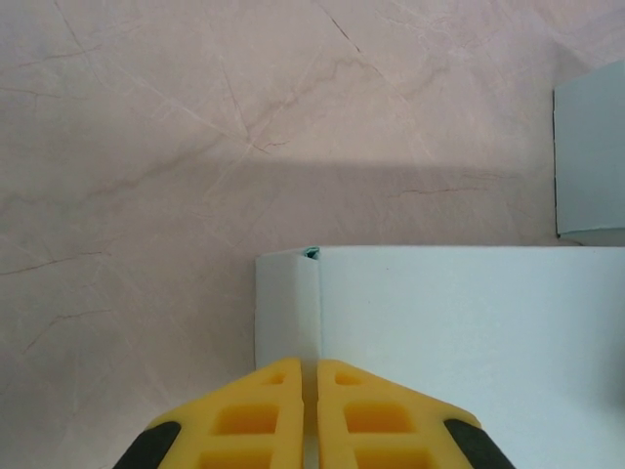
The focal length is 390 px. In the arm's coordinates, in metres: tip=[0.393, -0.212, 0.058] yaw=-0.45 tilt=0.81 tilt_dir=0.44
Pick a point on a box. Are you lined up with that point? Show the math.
Box: at (509, 334)
Going straight down, the gripper lands at: (243, 358)
Error right in the image ≈ 0.074 m
Error up in the image ≈ 0.007 m
Image right, in the arm's axes = (cos(yaw), sin(yaw)) = (cos(-0.45), sin(-0.45)) = (0.900, -0.435)
Image up, in the arm's axes = (-sin(yaw), cos(yaw)) = (0.435, 0.900)
Move = error right · image right + error up · image up = 0.074 · (0.900, -0.435) + 0.007 · (0.435, 0.900) = (0.070, -0.026) m
New position = tip + move = (0.393, -0.212) + (0.070, -0.026) = (0.463, -0.238) m
Distance to move = √(0.070² + (-0.026)²) = 0.075 m
Lined up (within 0.02 m)? 0.075 ≥ 0.02, so no
